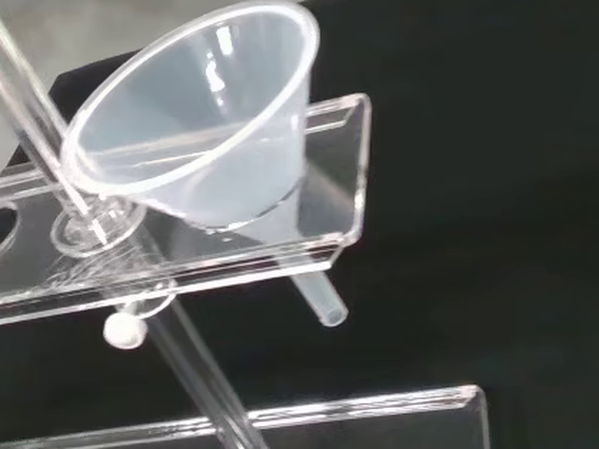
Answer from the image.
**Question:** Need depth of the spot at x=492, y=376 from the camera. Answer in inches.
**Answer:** 17.0 inches

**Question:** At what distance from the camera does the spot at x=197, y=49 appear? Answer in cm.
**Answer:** 29.5 centimetres

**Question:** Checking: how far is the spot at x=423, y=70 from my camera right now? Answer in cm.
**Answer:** 65.5 centimetres

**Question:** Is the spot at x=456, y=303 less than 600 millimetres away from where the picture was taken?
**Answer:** yes

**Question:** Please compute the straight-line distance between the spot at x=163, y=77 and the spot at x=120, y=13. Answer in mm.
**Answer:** 923 millimetres

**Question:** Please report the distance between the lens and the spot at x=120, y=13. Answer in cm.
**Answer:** 116.8 centimetres

